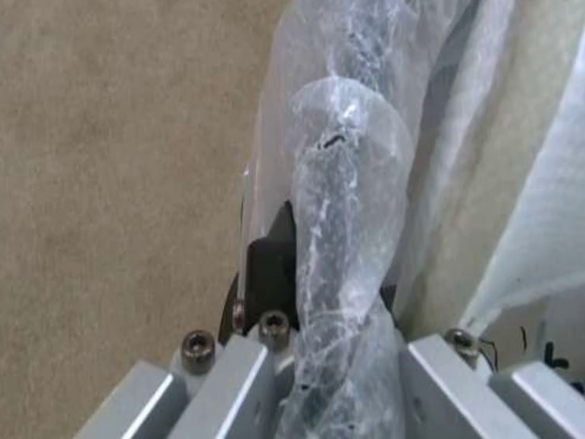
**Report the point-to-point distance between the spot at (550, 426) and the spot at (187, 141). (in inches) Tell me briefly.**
It comes to 20.3 in.

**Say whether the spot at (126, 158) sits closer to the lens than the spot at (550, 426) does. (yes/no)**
No.

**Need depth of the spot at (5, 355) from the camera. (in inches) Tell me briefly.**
14.9 in, roughly.

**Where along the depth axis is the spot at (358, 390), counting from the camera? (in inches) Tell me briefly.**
The spot at (358, 390) sits about 3.4 in away.

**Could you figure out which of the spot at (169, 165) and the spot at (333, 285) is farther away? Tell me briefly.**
The more distant is the spot at (169, 165).

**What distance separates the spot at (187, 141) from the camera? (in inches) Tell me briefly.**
That's 21.1 in.

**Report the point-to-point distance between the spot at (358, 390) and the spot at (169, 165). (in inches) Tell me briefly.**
Around 18.6 in, point to point.

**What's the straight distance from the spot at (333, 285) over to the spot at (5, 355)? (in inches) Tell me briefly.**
17.2 in or so.

